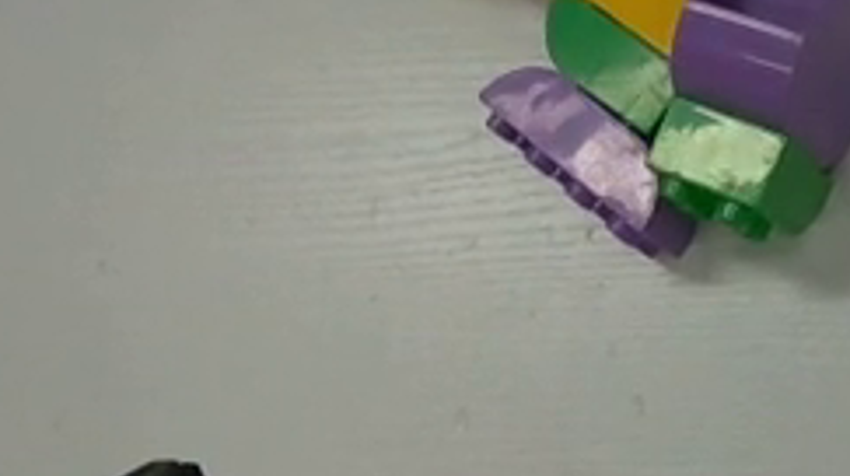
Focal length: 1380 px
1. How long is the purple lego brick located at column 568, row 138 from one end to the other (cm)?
6.6
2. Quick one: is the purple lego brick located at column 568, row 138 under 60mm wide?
yes
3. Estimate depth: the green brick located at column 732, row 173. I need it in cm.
32.1
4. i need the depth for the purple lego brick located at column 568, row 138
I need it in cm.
35.6
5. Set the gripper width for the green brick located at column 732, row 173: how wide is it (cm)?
2.3
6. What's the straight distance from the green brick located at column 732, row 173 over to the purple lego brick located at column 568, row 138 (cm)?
5.4
